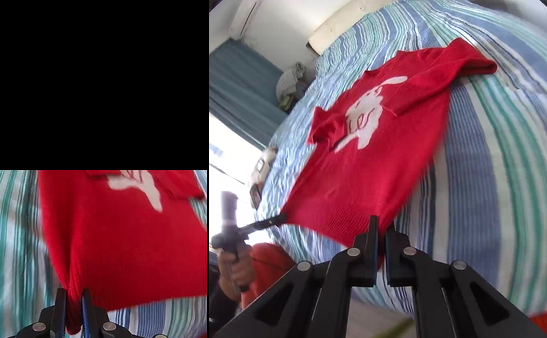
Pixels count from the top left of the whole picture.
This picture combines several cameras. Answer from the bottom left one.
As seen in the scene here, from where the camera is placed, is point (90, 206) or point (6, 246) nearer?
point (6, 246)

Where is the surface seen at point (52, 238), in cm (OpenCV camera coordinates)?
(-4.0, -1.2, 12.7)

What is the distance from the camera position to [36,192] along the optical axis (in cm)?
14.8

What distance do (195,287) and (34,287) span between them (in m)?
0.171

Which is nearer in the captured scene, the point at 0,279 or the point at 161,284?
the point at 0,279

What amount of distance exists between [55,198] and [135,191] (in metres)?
0.092

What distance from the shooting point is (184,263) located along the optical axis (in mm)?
169

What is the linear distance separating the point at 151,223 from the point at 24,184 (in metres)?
0.136

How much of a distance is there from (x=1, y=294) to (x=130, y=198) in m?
0.154

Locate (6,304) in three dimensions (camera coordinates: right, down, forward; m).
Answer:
(-0.074, 0.041, 0.111)

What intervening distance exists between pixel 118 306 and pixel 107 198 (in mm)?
102

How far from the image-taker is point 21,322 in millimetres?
113

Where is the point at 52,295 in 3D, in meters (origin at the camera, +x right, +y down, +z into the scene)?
(-0.040, 0.034, 0.128)

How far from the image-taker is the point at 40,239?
136 millimetres

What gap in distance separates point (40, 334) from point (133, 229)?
0.124m

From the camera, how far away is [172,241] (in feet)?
0.565

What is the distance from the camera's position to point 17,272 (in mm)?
121

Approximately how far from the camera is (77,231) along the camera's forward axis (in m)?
0.137

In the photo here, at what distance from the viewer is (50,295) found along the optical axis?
12.8cm

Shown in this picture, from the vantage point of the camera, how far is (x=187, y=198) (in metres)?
0.219
